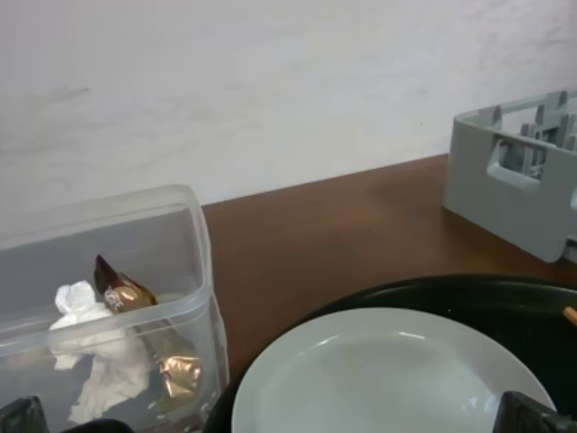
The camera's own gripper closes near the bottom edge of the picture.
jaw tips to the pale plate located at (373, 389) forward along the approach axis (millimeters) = 170
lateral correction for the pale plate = right
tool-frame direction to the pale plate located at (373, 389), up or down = down
